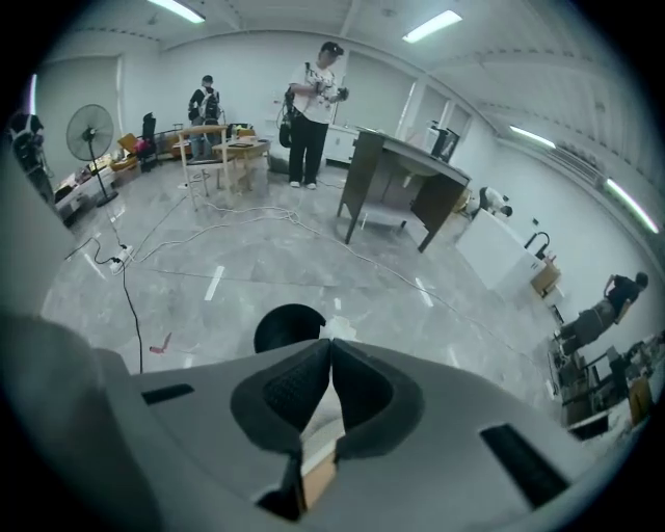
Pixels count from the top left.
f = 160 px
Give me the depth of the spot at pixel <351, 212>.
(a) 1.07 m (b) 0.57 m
(a)
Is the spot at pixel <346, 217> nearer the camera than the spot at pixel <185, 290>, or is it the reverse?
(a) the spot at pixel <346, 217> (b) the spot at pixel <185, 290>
(b)
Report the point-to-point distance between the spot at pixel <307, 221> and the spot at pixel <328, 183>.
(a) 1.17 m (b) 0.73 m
(a)
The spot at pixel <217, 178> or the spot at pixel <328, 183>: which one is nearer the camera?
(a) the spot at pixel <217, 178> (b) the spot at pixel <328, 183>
(a)
